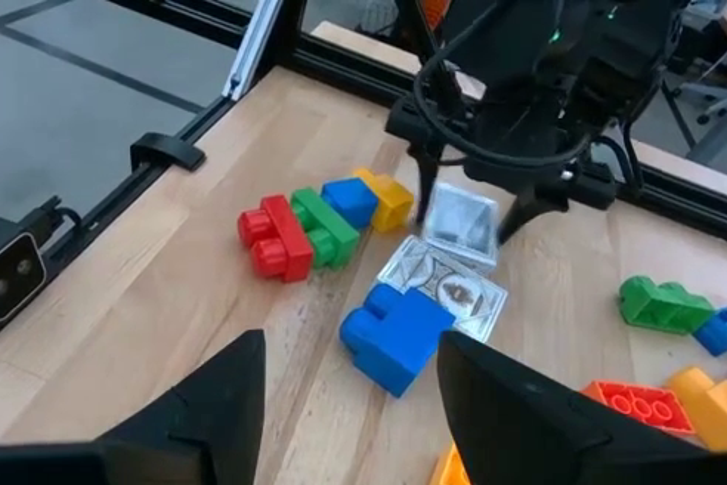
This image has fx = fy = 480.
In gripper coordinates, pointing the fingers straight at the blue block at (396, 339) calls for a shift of 45 mm to the right and 95 mm down.
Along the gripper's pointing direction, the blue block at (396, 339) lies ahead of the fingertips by 176 mm.
